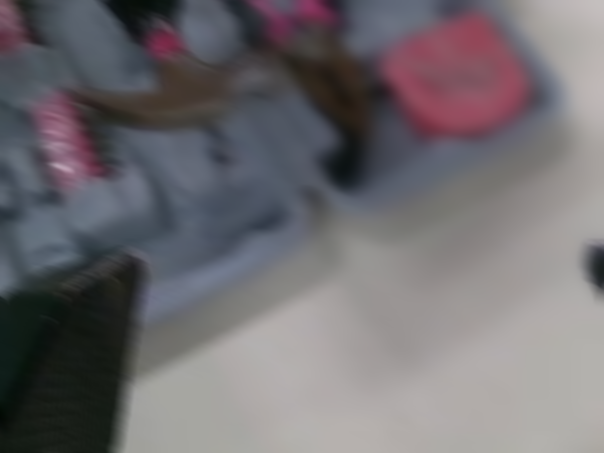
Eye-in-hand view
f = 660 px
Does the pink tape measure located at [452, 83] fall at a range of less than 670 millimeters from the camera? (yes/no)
yes

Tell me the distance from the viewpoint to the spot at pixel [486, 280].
About 266 millimeters from the camera.

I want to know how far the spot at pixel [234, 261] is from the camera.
Approximately 252 millimeters.

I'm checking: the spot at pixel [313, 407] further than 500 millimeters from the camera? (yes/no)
no

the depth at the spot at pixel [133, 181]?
Its depth is about 267 millimeters.

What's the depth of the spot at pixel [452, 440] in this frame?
Around 244 millimeters.

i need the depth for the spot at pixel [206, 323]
Depth: 256 millimeters.

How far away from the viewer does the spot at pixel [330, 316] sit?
I'd estimate 260 millimeters.

